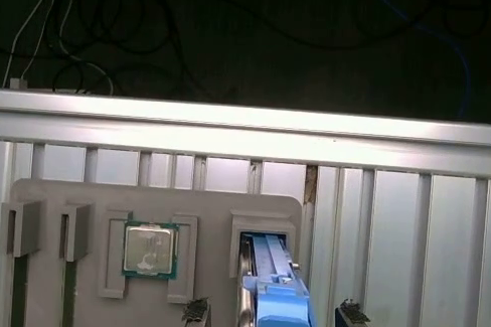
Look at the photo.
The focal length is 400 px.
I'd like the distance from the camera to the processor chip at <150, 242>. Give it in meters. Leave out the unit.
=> 0.265
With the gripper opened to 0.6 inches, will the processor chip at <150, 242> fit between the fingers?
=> Nope
